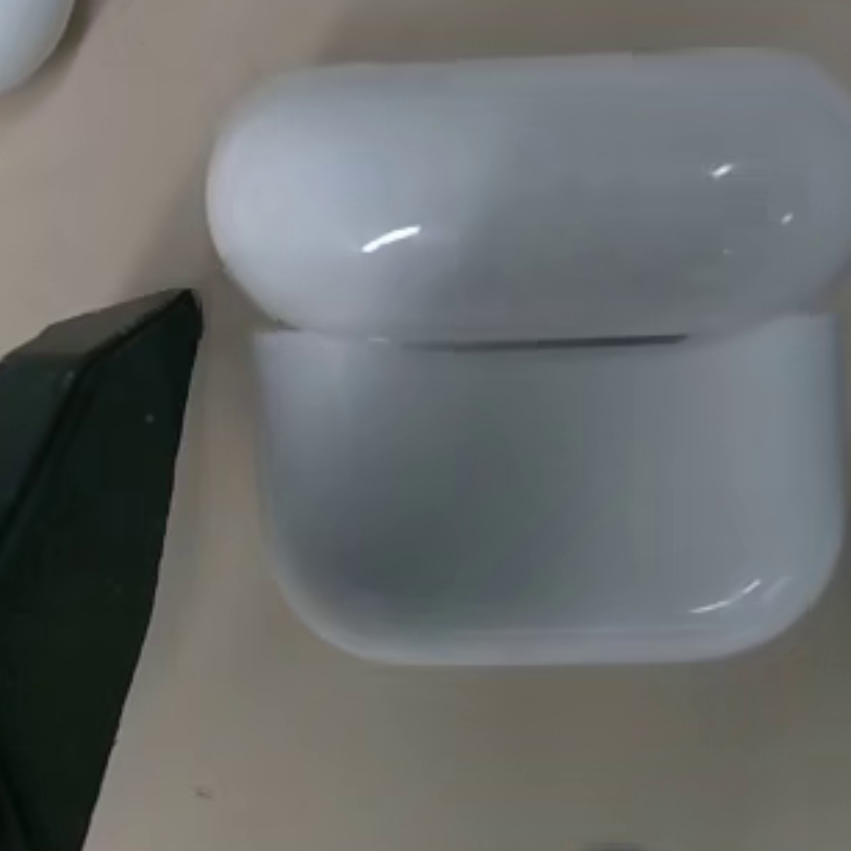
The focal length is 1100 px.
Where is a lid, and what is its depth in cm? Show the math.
Pixel: (483, 505)
Edge pixels: (268, 503), (838, 485)
Size in pixels = sqrt((838 - 268)**2 + (503 - 485)**2) = 570 px
Physical size ~ 4.5 cm
Depth = focal length * physical size / size in pixels = 1100 * 4.5 / 570 = 8.7 cm
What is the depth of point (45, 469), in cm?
6.7
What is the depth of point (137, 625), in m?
0.082
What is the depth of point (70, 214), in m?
0.101
